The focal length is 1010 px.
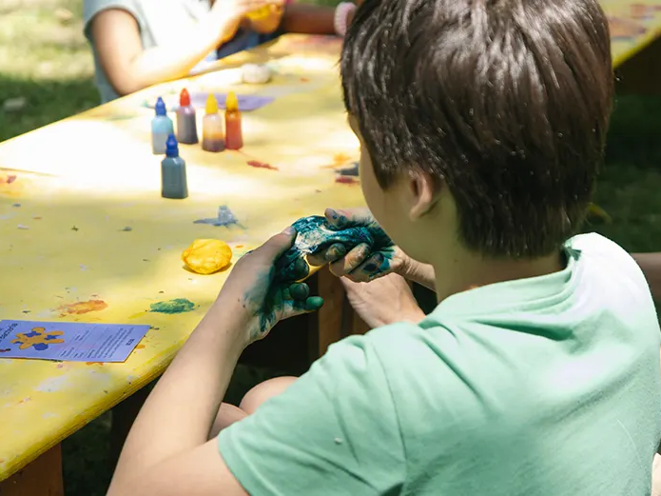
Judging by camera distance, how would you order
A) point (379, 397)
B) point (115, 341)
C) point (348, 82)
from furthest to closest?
point (115, 341) > point (348, 82) > point (379, 397)

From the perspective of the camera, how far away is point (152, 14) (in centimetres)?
341

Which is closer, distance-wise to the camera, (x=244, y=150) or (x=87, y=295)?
(x=87, y=295)

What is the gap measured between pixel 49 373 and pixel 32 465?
0.16 meters

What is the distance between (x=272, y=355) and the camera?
253cm

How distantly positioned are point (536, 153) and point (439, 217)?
143mm

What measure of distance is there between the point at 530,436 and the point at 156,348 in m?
0.73

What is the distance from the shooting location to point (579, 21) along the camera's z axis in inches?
43.7

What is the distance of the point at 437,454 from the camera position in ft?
3.30

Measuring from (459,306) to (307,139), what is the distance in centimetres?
168

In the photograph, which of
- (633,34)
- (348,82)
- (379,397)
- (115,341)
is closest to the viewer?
(379,397)

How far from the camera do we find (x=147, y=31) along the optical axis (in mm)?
3426

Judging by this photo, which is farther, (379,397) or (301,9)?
(301,9)

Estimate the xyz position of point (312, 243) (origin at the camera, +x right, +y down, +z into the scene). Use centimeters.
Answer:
(-3, -1, 162)

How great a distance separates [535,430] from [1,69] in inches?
252

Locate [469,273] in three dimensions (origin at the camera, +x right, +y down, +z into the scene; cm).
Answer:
(16, 3, 119)

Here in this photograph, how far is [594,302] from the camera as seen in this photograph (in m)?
1.12

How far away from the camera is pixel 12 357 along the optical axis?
1543 millimetres

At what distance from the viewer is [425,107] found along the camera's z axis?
1092 millimetres

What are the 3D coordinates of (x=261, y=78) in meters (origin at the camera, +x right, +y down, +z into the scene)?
(-0.23, -0.55, 3.28)

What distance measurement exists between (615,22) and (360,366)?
132 inches

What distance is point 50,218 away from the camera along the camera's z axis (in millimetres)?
2118

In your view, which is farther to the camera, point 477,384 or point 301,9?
point 301,9
